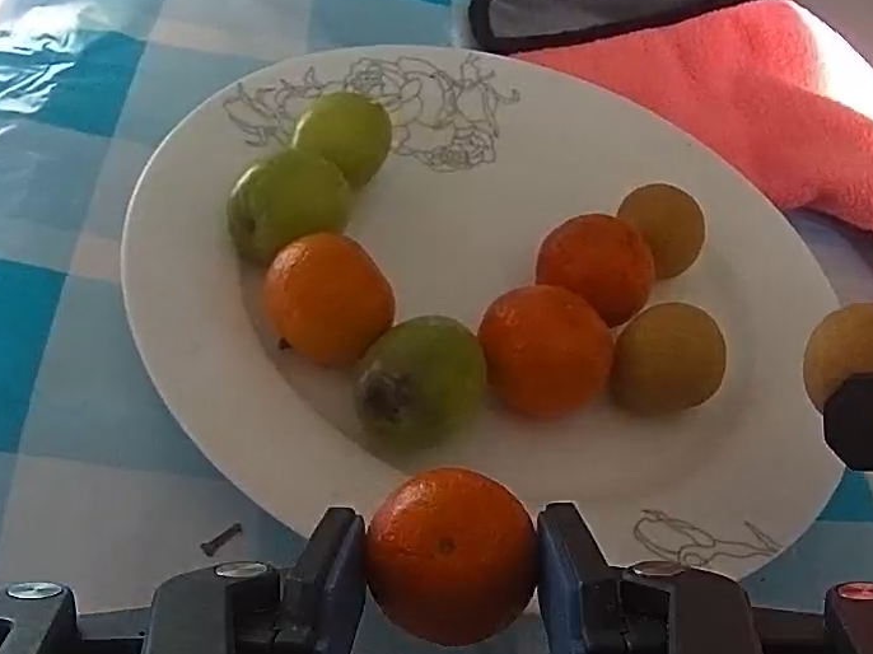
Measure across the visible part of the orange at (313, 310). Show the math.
Physical size ~ 2.8 cm
Endpoints: (283, 341), (369, 255)
Size in the image = sqrt((369 - 283)**2 + (341 - 255)**2) = 122 px
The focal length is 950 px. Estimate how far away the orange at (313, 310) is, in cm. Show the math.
Depth = focal length * physical size / size in the image = 950 * 2.8 / 122 = 21.8 cm
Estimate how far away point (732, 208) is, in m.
0.30
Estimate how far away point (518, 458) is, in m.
0.22
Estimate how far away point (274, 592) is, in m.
0.11
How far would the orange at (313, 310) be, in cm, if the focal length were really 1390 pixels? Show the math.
Depth = focal length * physical size / size in the image = 1390 * 2.8 / 122 = 31.9 cm
